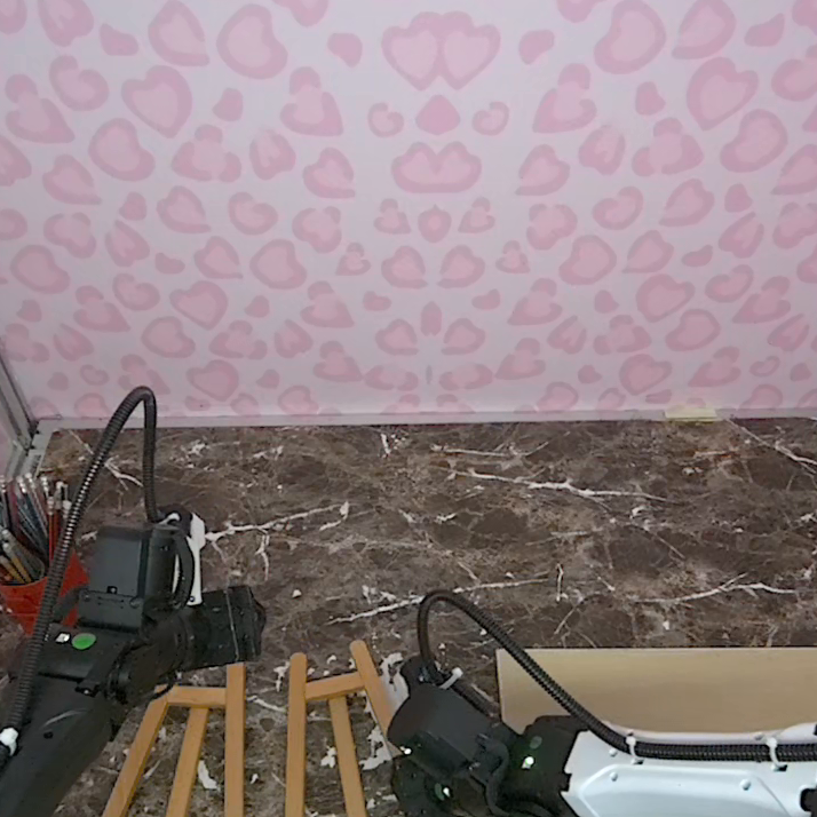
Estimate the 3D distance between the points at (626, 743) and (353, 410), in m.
0.794
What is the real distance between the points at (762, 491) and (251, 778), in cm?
76.1
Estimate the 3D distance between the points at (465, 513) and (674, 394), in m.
0.381
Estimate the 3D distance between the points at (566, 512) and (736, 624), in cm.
24.8
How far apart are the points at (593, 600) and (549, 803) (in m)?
0.470
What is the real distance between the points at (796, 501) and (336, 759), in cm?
69.6
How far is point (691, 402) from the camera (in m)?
1.265
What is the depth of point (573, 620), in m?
1.028
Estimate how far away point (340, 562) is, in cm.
108.5
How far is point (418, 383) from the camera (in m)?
1.236
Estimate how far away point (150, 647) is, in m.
0.632
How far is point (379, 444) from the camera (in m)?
1.216
